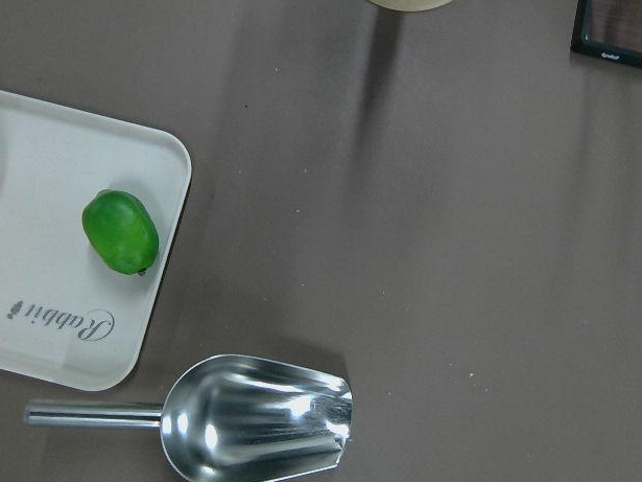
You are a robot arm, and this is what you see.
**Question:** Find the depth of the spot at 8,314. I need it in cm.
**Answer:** About 40.0 cm.

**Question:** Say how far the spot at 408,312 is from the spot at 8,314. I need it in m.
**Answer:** About 0.333 m.

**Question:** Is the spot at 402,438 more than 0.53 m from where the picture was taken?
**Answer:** No.

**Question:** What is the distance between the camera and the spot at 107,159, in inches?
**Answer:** About 16.5 in.

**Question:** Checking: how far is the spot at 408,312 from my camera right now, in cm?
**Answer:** About 41.0 cm.

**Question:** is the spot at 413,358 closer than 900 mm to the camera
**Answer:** Yes.

